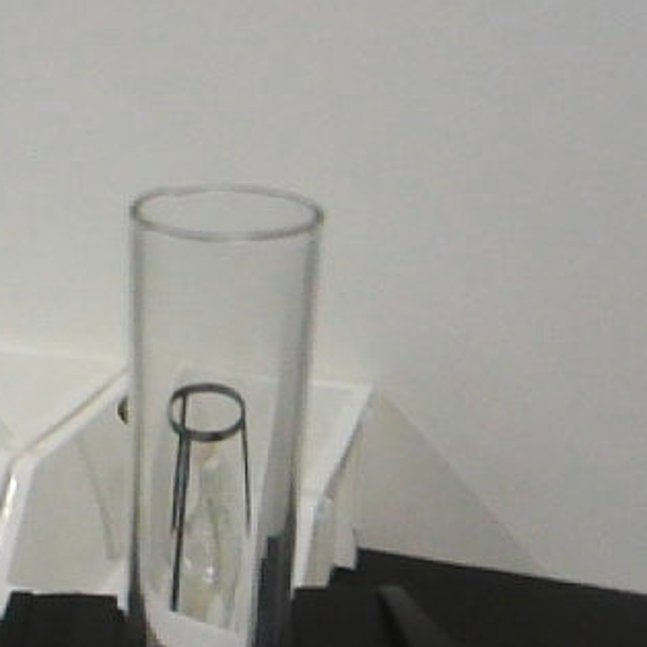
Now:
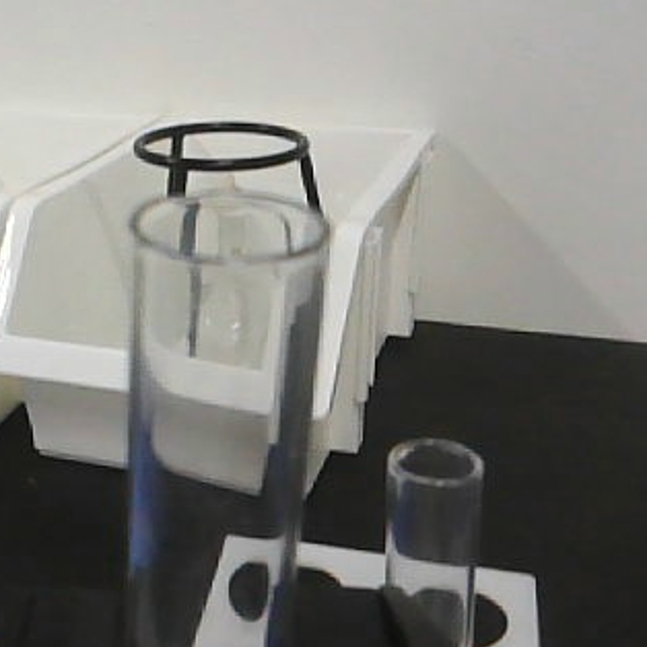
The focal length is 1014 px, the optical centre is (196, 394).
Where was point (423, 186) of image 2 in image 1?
[366, 435]
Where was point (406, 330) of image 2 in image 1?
[352, 562]
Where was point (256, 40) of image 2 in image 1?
[223, 307]
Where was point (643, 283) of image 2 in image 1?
[555, 527]
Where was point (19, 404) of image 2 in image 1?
hidden
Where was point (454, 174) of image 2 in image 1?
[392, 426]
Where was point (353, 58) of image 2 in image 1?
hidden
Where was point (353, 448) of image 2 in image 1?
out of view
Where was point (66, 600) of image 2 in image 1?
on the gripper
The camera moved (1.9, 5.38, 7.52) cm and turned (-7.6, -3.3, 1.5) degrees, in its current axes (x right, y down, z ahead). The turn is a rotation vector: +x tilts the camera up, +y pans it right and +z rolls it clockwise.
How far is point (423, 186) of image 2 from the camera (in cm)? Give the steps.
Match in image 1: (366, 435)
Lens distortion: small
With the camera's turn undone = (366, 435) rotated by (7.6, 3.3, -1.5) degrees = (427, 295)
Shift in y = 295 - 186 = 109 px
Pixels from centre = 295 - 394 = -99 px
Depth = (focal length · move down - pixels from centre · move ahead) / shift = (1014 · 5.38 - (-99) · 7.52) / 109 = (5455.32 - (-744.48)) / 109 = 6199.8 / 109 = 56.9 cm
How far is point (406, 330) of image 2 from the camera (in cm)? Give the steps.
Match in image 1: (352, 562)
Lens distortion: small
With the camera's turn undone = (352, 562) rotated by (7.6, 3.3, -1.5) degrees = (413, 422)
Shift in y = 422 - 330 = 92 px
Pixels from centre = 422 - 394 = 28 px
Depth = (focal length · move down - pixels from centre · move ahead) / shift = (1014 · 5.38 - 28 · 7.52) / 92 = (5455.32 - 210.56) / 92 = 5244.76 / 92 = 57.0 cm
